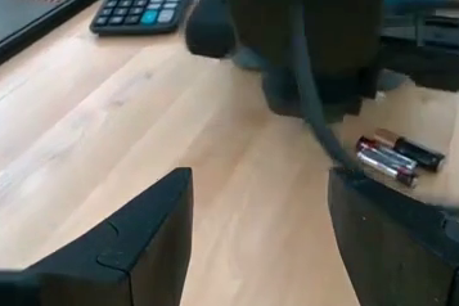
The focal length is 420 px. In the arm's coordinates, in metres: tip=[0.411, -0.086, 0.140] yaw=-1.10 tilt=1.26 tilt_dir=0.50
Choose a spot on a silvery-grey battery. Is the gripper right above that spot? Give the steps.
Silvery-grey battery: pixel (372, 158)
Where the gripper would land: below the image
Error right in the image ≈ 0.084 m
Error up in the image ≈ 0.145 m
Image right, in the arm's axes = (cos(yaw), sin(yaw)) = (cos(-1.10), sin(-1.10)) = (0.454, -0.891)
Image up, in the arm's axes = (-sin(yaw), cos(yaw)) = (0.891, 0.454)
Move = error right × image right + error up × image up = 0.084 × (0.454, -0.891) + 0.145 × (0.891, 0.454) = (0.167, -0.009) m
New position = tip + move = (0.411, -0.086) + (0.167, -0.009) = (0.578, -0.095) m
Length of the move = √(0.167² + (-0.009)²) = 0.167 m
Lined up (within 0.02 m)? 0.167 ≥ 0.02, so no
